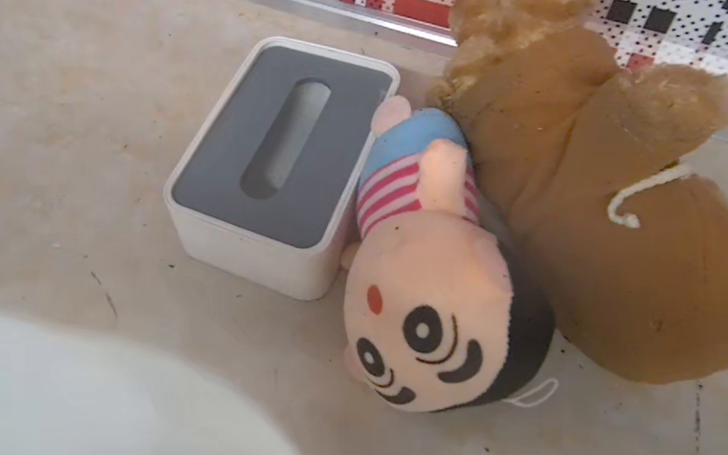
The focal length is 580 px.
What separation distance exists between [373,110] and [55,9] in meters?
0.406

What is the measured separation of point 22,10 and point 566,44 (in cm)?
55.9

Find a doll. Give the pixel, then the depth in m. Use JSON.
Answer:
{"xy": [428, 325], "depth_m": 0.312}

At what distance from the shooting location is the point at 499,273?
1.024 ft

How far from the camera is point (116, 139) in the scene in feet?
1.611

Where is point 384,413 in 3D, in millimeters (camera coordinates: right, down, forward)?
(10, 109, 384)

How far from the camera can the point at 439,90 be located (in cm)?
40.9

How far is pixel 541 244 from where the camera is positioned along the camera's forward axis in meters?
0.376

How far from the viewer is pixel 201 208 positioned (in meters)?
0.387

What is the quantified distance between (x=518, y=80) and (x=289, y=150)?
15.9 centimetres

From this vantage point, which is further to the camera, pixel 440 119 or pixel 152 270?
pixel 152 270

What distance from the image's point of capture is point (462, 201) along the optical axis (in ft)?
1.201

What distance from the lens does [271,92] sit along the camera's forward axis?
45.0cm

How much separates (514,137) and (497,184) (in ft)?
0.106

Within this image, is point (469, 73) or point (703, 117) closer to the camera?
point (703, 117)

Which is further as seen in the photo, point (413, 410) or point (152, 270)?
point (152, 270)

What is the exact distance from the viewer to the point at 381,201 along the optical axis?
37.3cm

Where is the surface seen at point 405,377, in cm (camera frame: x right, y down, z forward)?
(2.0, 7.5, 32.9)

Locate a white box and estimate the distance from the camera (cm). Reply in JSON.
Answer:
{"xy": [286, 163], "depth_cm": 41.5}

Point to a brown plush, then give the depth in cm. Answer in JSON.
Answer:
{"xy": [624, 219], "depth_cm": 34.5}
